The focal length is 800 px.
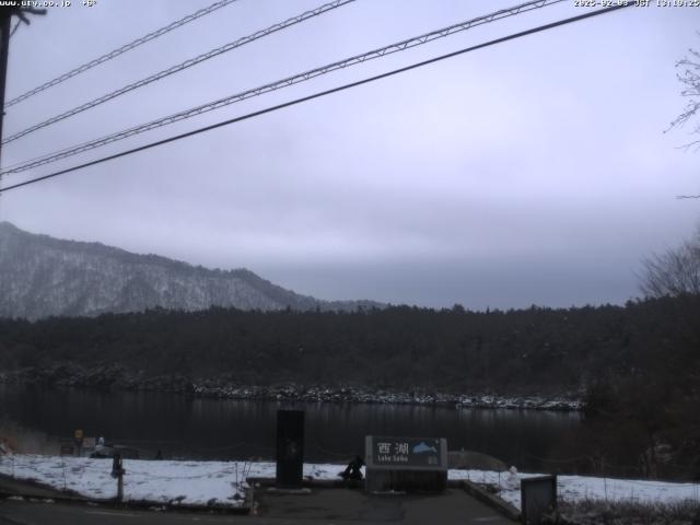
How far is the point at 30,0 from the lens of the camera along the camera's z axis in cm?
1605

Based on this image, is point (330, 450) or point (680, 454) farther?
point (330, 450)

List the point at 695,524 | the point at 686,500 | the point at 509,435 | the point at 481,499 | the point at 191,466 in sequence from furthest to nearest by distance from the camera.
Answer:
the point at 509,435 > the point at 191,466 > the point at 481,499 > the point at 686,500 > the point at 695,524

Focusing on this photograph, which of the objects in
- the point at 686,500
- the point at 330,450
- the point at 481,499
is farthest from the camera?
the point at 330,450

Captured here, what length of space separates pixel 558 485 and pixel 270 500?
251 inches

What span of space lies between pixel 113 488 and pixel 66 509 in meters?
2.13

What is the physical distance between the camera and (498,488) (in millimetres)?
17969

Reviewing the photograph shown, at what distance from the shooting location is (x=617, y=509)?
42.1ft

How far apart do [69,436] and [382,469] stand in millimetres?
56472

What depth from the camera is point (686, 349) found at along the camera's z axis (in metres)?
34.2

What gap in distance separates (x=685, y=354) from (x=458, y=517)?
910 inches

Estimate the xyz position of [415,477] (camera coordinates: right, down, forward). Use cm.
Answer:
(145, 480, 1794)

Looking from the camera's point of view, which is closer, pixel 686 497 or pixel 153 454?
pixel 686 497

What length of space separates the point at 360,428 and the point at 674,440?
45.2 meters

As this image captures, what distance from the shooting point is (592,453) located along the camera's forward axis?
4084 cm

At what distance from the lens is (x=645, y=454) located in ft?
125

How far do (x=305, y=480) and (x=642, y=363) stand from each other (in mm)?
35042

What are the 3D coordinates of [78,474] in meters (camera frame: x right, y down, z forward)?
(-6.39, 4.98, 18.89)

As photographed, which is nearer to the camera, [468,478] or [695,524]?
[695,524]

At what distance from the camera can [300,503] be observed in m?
16.5

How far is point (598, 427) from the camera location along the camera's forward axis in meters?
45.3

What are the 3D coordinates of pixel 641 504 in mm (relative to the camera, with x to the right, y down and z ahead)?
(4923, 4091, 13562)

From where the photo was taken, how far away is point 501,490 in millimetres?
17797
